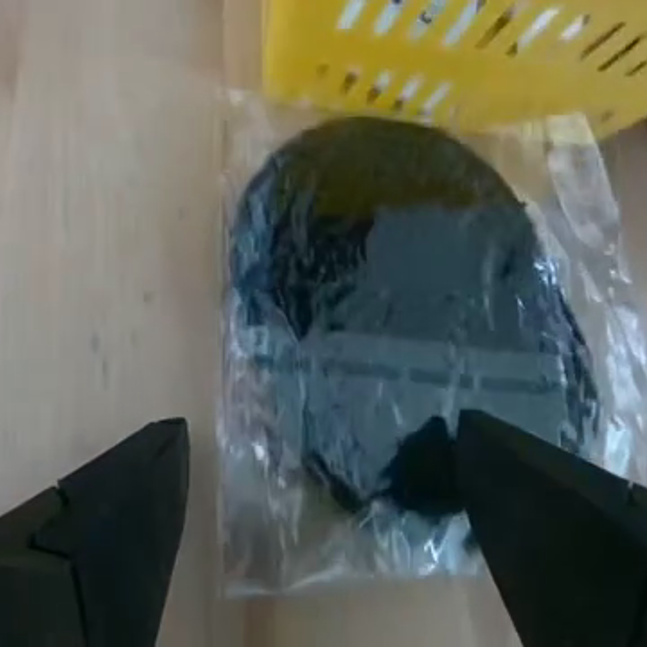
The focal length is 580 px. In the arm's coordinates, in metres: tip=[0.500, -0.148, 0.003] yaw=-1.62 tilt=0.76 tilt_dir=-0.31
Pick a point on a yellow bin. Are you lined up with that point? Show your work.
Yellow bin: at (529, 53)
Spot straight below the gripper: (317, 430)
Gap right in the image ~ 0.039 m
Gap up in the image ~ 0.075 m
Image right, in the arm's axes = (cos(yaw), sin(yaw)) = (cos(-1.62), sin(-1.62)) = (-0.049, -0.999)
Image up, in the arm's axes = (-sin(yaw), cos(yaw)) = (0.999, -0.049)
Move = gap right * image right + gap up * image up = 0.039 * (-0.049, -0.999) + 0.075 * (0.999, -0.049) = (0.073, -0.043) m
New position = tip + move = (0.500, -0.148) + (0.073, -0.043) = (0.573, -0.191) m
Length of the move = sqrt(0.073**2 + (-0.043)**2) = 0.085 m
Lined up (within 0.02 m)? 0.085 >= 0.02, so no
